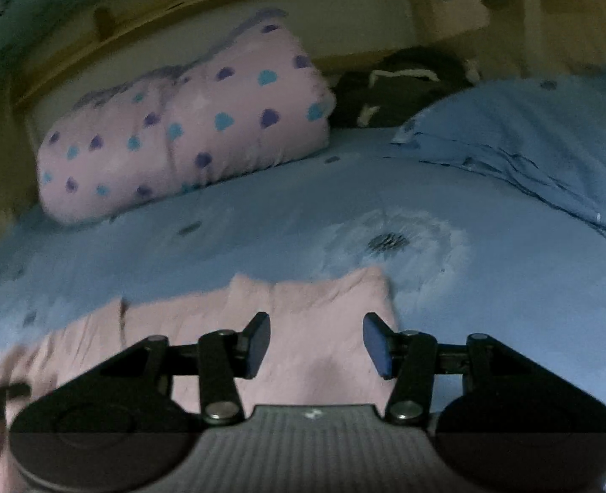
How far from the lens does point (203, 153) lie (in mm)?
680

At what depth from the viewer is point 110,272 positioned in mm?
473

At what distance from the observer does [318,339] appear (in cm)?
22.6

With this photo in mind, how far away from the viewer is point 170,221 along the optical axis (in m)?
0.62

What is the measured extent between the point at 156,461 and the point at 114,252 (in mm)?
618

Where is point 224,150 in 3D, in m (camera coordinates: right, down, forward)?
(-0.181, -0.219, 0.685)

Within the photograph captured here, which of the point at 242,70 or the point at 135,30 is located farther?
the point at 135,30

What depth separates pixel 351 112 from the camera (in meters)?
0.97

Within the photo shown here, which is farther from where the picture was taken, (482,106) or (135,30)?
(135,30)

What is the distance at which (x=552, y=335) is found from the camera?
17.3 centimetres

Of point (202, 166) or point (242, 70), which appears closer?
point (242, 70)

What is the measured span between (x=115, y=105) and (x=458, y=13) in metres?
1.09

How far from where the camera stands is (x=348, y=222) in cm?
39.9

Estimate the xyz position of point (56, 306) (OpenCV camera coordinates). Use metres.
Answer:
(-0.423, 0.101, 0.409)

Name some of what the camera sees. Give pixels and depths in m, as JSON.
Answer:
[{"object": "blue pillow", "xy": [543, 143], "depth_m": 0.341}]

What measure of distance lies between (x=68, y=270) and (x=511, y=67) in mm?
1168

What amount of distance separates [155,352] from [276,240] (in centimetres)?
32.3

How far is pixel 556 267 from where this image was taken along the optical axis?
226 mm
